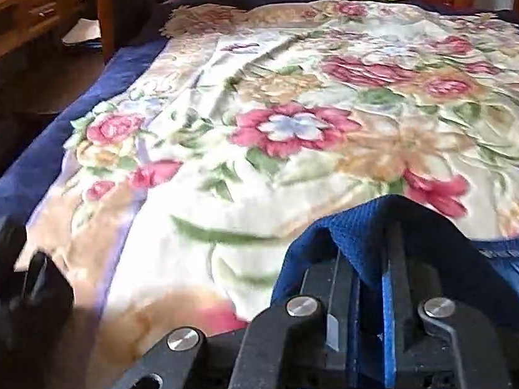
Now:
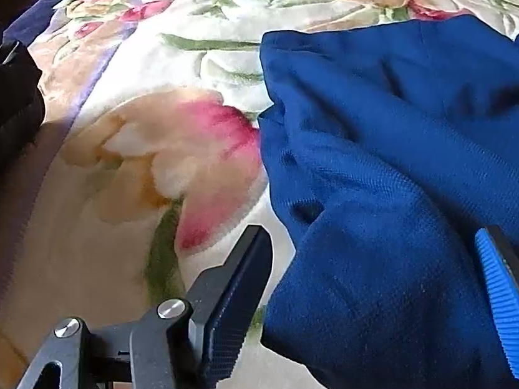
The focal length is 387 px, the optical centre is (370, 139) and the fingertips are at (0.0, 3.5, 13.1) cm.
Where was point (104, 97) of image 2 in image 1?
[127, 289]
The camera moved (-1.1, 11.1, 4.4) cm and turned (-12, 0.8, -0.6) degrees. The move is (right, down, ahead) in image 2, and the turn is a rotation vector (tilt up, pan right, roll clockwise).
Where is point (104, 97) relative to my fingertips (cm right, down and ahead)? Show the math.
In image 1: (127, 289)
Lens distortion: too large to triangulate
Estimated depth ≈ 26.2 cm
Right of the camera ≈ -22.0 cm
Down from the camera ≈ -3.4 cm
Offset = (right, down, depth) - fingertips = (-22.0, -3.4, 26.2) - (0.0, 3.5, 13.1) = (-22.0, -6.9, 13.1) cm
Is that point where the fingertips would close? no
